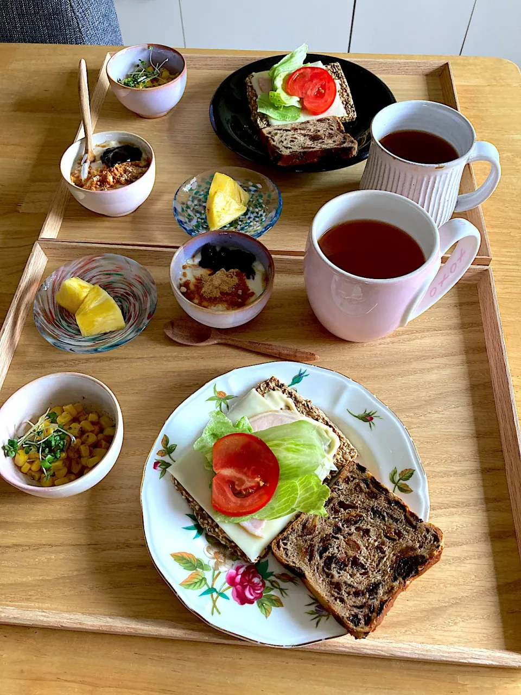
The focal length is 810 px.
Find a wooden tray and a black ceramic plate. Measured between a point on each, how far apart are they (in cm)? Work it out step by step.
Wooden tray: at (208, 151), depth ≈ 81.7 cm
Black ceramic plate: at (248, 134), depth ≈ 80.4 cm
Offset in the image plane ≈ 4.3 cm
Depth offset = 81.7 - 80.4 = 1.3 cm
Total distance = √(offset in the image plane² + depth offset²) = √(4.3² + 1.3²) = 4.5 cm
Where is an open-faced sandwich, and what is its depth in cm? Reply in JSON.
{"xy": [304, 504], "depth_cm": 55.0}
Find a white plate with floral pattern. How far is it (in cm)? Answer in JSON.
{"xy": [264, 581], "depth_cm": 54.6}
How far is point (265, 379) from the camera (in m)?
0.63
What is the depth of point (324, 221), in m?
0.63
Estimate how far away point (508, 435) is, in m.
0.61
